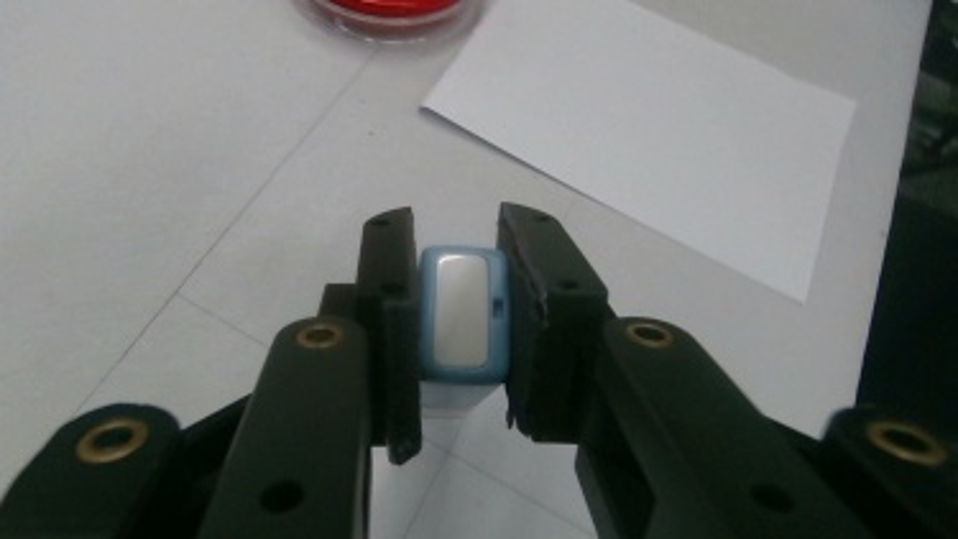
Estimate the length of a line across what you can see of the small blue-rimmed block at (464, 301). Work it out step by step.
Real span ≈ 2.5 cm
Edge pixels: (464, 249), (464, 381)
Span in the image = 381 - 249 = 132 px
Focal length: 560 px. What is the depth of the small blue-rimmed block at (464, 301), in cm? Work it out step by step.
Depth = focal length · real span / span in the image = 560 · 2.5 / 132 = 10.6 cm
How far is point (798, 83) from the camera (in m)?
0.227
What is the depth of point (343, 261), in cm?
17.3
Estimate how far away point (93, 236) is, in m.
0.166
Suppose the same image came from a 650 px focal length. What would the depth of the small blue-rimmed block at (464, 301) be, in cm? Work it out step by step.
Depth = focal length · real span / span in the image = 650 · 2.5 / 132 = 12.3 cm
